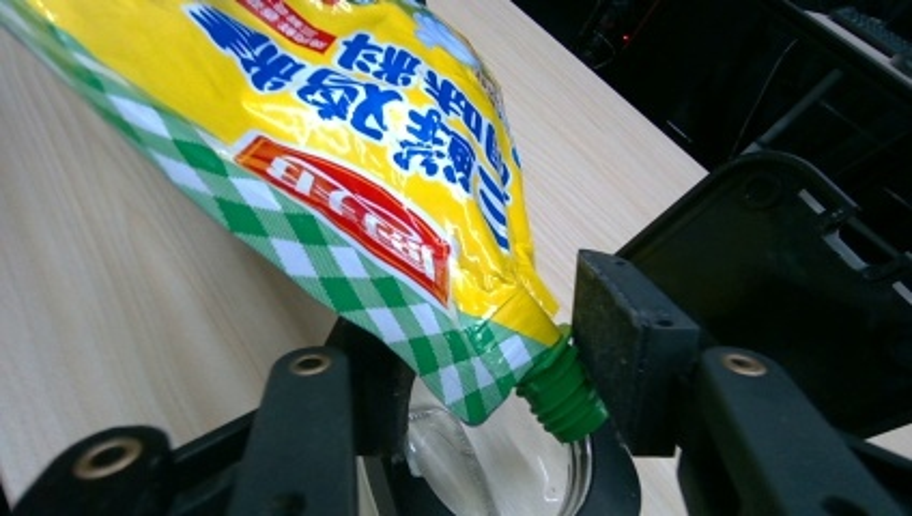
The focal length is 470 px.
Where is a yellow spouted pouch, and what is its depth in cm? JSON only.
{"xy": [312, 110], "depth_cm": 7.7}
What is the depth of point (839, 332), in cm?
11.2
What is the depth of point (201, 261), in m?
0.215
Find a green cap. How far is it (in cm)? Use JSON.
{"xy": [556, 390], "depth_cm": 9.5}
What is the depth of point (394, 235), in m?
0.077
